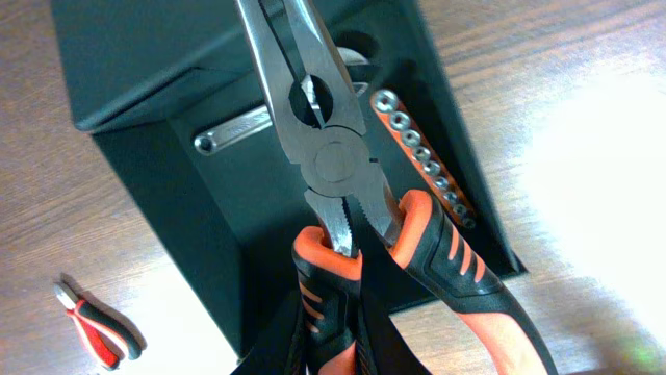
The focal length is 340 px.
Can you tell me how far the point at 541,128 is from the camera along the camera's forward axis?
0.238m

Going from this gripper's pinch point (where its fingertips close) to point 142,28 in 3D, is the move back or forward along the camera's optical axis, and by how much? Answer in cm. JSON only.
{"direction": "forward", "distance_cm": 7.8}

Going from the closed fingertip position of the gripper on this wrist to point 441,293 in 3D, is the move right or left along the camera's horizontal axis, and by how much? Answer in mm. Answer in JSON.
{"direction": "right", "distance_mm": 26}

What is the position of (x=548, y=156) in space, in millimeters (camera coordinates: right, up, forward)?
(157, 23, 244)

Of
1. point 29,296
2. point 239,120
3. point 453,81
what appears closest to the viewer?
point 453,81

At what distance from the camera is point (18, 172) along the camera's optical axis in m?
0.301

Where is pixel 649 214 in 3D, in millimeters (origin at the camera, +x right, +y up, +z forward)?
(235, -19, 248)

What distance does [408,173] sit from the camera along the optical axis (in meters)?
0.259

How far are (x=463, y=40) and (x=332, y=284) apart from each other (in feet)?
0.692

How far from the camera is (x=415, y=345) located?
0.312 metres

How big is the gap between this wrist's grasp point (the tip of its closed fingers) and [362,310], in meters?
0.019

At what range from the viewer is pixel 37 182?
0.992 feet

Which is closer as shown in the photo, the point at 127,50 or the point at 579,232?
the point at 127,50

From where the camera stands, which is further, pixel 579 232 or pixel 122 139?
pixel 579 232

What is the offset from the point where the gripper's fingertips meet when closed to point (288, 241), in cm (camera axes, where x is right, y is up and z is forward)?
(-3.7, -1.2, 19.6)

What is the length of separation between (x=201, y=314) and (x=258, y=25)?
31.9 centimetres

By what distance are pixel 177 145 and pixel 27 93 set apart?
0.443 feet

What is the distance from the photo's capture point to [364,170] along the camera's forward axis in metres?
0.077

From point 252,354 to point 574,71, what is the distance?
0.264 meters

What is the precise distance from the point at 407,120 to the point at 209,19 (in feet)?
0.438

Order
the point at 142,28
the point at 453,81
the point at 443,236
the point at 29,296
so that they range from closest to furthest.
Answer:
the point at 443,236 < the point at 142,28 < the point at 453,81 < the point at 29,296

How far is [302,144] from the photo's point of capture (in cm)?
7.8

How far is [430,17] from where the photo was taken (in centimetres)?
22.4

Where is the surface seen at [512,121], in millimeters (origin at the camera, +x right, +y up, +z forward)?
(128, 48, 239)

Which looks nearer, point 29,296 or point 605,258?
point 605,258

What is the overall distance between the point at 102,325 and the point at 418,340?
314 millimetres

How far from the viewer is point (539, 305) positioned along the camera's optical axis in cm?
28.4
